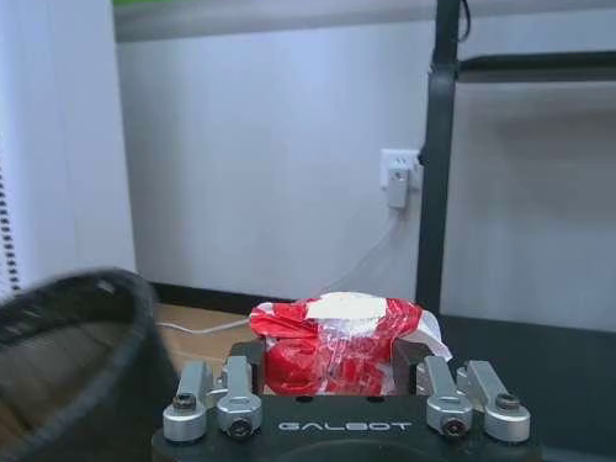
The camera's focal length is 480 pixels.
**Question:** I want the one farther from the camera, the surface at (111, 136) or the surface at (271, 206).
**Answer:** surface at (271, 206)

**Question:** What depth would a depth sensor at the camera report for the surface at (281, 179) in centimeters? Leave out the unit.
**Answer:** 112.7

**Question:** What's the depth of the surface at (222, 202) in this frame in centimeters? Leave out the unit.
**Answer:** 119.1

